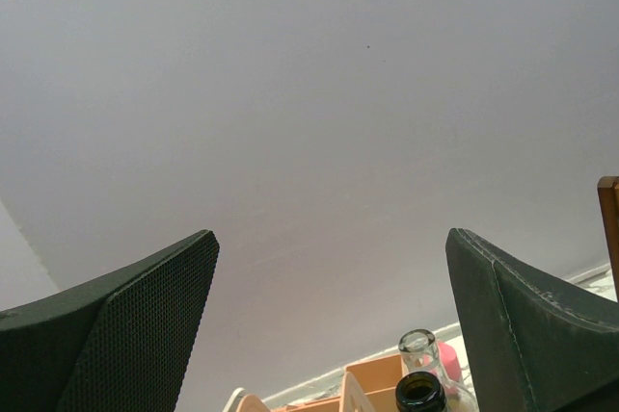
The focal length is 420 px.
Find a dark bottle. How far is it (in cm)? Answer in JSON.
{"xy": [419, 390], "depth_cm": 23.9}
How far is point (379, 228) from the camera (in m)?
0.68
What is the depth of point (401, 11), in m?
0.60
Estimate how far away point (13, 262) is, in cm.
56.8
